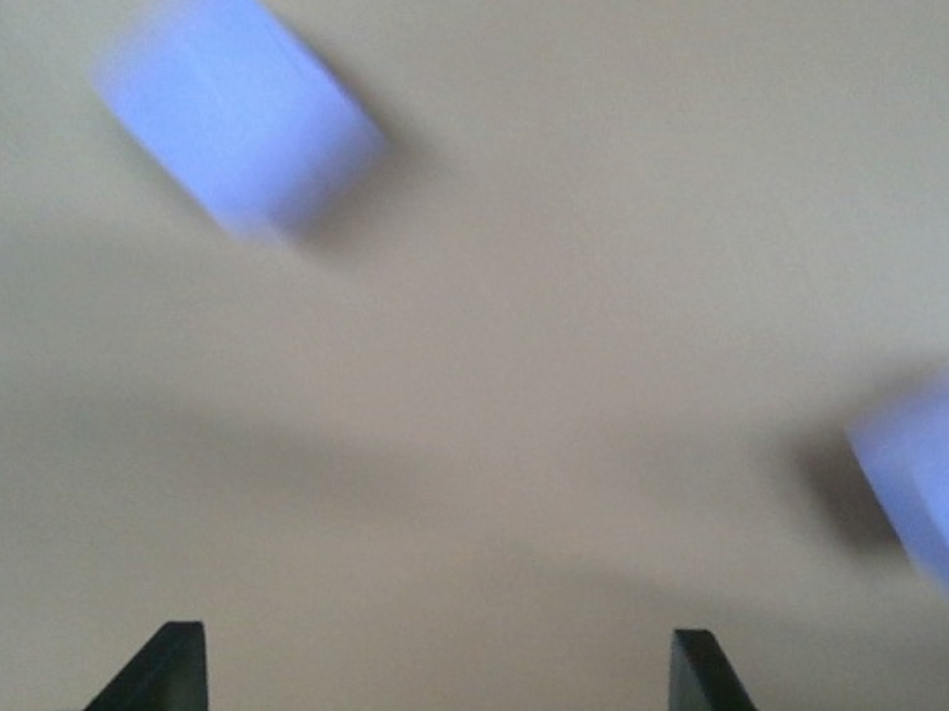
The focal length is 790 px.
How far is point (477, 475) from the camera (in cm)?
33.0
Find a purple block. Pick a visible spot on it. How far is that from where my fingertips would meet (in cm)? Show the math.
Where the fingertips would meet: at (439, 667), depth ≈ 16.4 cm
Purple block: at (212, 84), depth ≈ 25.5 cm
Ahead = object depth − fingertip depth = 25.5 − 16.4 = 9.1 cm
Right of the fingertips ≈ -7.9 cm
Down from the fingertips ≈ -15.5 cm
Total distance = √(ahead² + right² + down²) = √(9.1² + (-7.9)² + (-15.5)²) = 19.6 cm
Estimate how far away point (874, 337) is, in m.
0.316
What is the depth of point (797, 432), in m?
0.322
